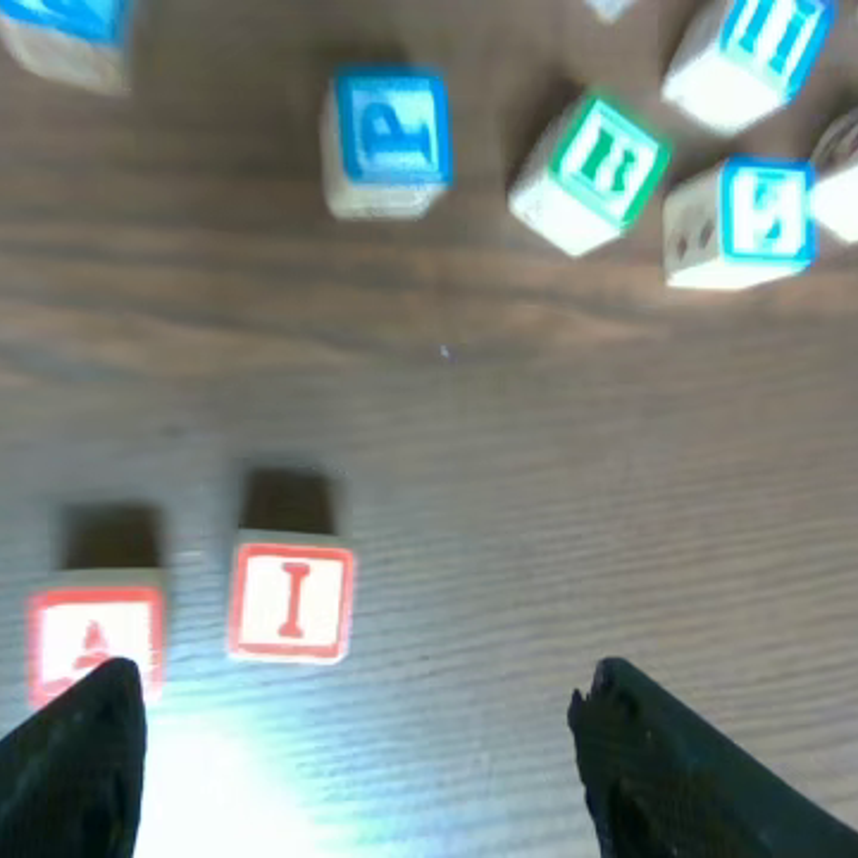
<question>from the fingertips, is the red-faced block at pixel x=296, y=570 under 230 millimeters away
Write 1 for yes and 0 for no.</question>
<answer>1</answer>
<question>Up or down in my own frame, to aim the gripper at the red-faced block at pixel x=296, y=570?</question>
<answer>down</answer>
